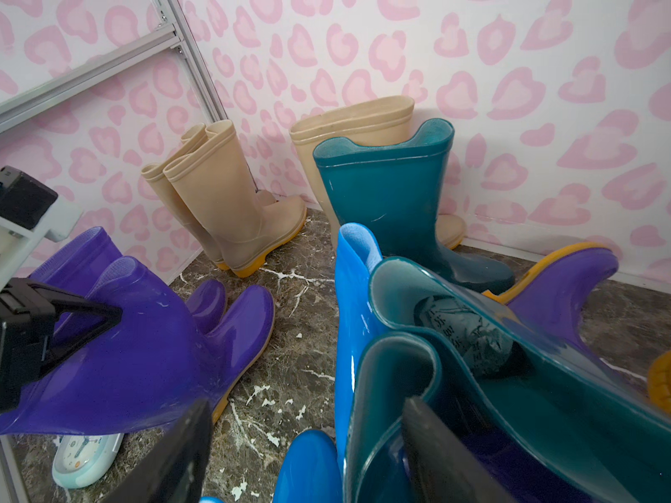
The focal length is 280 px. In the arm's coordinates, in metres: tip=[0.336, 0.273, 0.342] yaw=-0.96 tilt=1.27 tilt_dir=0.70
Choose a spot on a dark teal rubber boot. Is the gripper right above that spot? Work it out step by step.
Dark teal rubber boot: pixel (383, 414)
Going straight down, the gripper lands at: (341, 459)
Error right in the picture ≈ 0.024 m
Error up in the picture ≈ 0.015 m
Picture right, in the arm's axes = (cos(yaw), sin(yaw)) = (cos(-0.96), sin(-0.96)) = (0.574, -0.819)
Picture up, in the arm's axes = (-sin(yaw), cos(yaw)) = (0.819, 0.574)
Move = error right × picture right + error up × picture up = 0.024 × (0.574, -0.819) + 0.015 × (0.819, 0.574) = (0.026, -0.011) m
Goal = tip + move = (0.336, 0.273) + (0.026, -0.011) = (0.362, 0.262) m
Distance to move = √(0.026² + (-0.011)²) = 0.028 m
Lined up (within 0.02 m)? 0.028 ≥ 0.02, so no
